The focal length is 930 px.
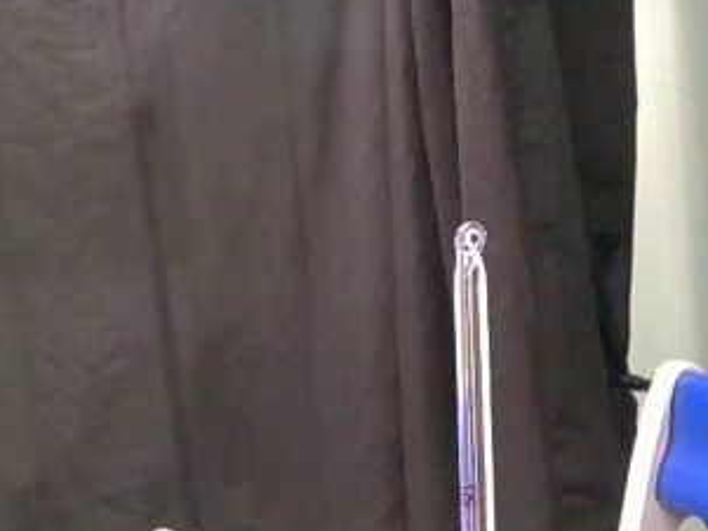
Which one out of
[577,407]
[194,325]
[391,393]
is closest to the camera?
[577,407]

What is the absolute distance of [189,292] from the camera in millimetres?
1189

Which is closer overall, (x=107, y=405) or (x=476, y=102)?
(x=476, y=102)

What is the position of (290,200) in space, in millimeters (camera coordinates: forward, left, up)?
(1185, 78, 82)

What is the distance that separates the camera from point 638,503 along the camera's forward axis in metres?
0.483

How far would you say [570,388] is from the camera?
890 mm

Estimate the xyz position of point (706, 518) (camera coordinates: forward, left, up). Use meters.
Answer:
(0.439, -0.172, -0.124)

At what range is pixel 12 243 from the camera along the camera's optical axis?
1.204 metres

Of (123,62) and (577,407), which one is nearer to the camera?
(577,407)

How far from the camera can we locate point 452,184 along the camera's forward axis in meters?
0.965

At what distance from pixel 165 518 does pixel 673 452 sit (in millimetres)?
842

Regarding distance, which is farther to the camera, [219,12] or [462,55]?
[219,12]

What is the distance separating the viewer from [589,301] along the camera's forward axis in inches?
35.70

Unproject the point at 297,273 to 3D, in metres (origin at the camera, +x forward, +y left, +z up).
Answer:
(1.179, 0.069, -0.011)

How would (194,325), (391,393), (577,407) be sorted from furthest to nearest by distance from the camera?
(194,325)
(391,393)
(577,407)

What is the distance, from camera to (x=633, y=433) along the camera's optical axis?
1.012m

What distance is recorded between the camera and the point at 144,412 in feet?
3.892

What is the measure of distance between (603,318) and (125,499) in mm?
644

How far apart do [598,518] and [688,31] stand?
0.653 meters

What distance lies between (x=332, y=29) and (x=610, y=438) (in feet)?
2.044

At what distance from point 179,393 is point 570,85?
2.035 feet

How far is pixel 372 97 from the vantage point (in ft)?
3.747

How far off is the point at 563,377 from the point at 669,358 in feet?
1.550
